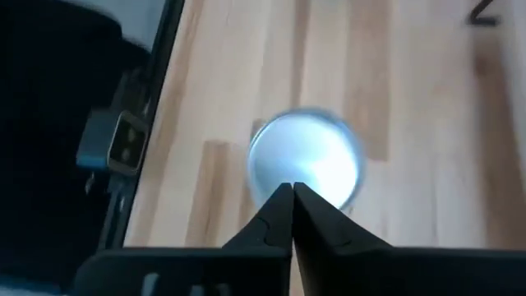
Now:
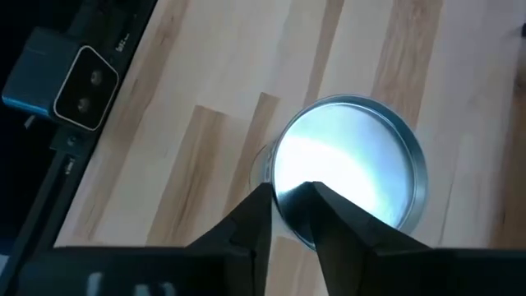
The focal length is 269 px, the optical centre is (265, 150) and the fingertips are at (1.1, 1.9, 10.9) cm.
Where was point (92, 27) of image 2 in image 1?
[125, 100]
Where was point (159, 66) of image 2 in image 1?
[174, 116]
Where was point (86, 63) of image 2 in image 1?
[125, 124]
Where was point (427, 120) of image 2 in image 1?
[398, 115]
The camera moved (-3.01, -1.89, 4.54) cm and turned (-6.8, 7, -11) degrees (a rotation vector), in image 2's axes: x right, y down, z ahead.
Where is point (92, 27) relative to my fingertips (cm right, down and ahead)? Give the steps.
Match in image 1: (125, 100)
Lens distortion: small
With the camera's turn undone = (125, 100) rotated by (6.8, -7, 11) degrees = (91, 28)
Parallax in x = 91 - 92 = -1 px, too small to triangulate
Estimated depth ≈ 15.9 cm
Right of the camera ≈ -10.4 cm
Down from the camera ≈ -7.4 cm
From the fingertips = (right, down, depth) - fingertips = (-10.4, -7.4, 15.9) - (1.1, 1.9, 10.9) = (-11.5, -9.3, 5.0) cm
Between the fingers? no
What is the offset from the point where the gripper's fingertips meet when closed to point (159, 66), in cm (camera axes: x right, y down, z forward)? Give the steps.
Match in image 1: (174, 116)
Lens distortion: small
With the camera's turn undone = (174, 116) rotated by (6.8, -7, 11) degrees = (145, 59)
Parallax in x = 145 - 159 = -14 px
Pixels from centre = 145 - 265 = -120 px
Depth = (focal length × move right - pixels from centre × move ahead) / parallax = (269 × (-3.01) - (-120) × 4.54) / (-14) = (-809.69 - (-544.8)) / (-14) = -264.89 / (-14) = 18.9 cm
Right of the camera ≈ -7.6 cm
Down from the camera ≈ -6.0 cm
From the fingertips = (right, down, depth) - fingertips = (-7.6, -6.0, 18.9) - (1.1, 1.9, 10.9) = (-8.7, -7.9, 8.0) cm
Between the fingers? no
